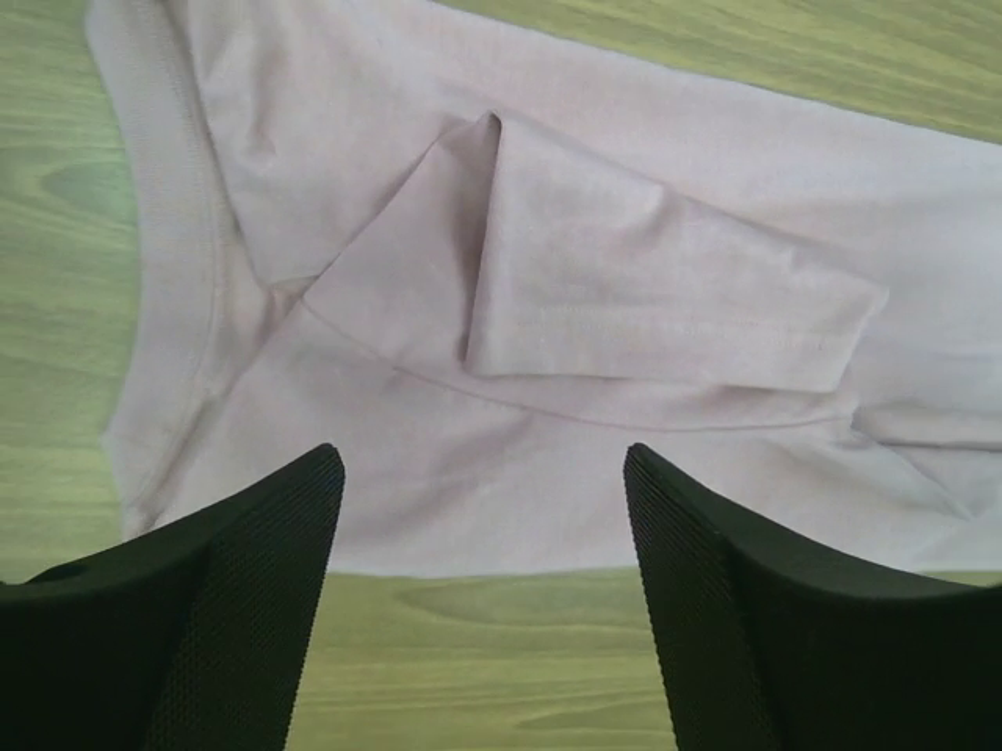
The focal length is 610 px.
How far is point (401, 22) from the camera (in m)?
0.21
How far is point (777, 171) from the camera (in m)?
0.25
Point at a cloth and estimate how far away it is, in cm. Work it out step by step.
Position in the image: (464, 249)
Endpoints: (544, 36), (544, 570)
Span in the image = 570 - 36 = 534 px
Actual span ≈ 21.5 cm
Distance from the camera = focal length * actual span / span in the image = 610 * 21.5 / 534 = 24.6 cm
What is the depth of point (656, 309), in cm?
25.1
